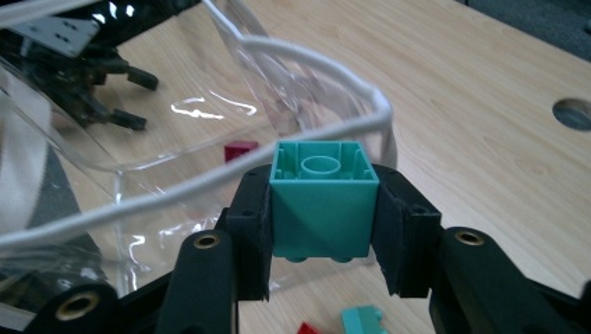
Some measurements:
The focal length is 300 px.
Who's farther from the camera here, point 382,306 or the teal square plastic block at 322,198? It's point 382,306.
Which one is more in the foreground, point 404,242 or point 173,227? Point 404,242 is closer.
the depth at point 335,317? Approximately 267 millimetres.
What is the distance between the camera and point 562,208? 292 millimetres, roughly.
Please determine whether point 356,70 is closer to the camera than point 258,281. no
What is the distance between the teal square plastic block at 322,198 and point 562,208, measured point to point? It comes to 323 millimetres.
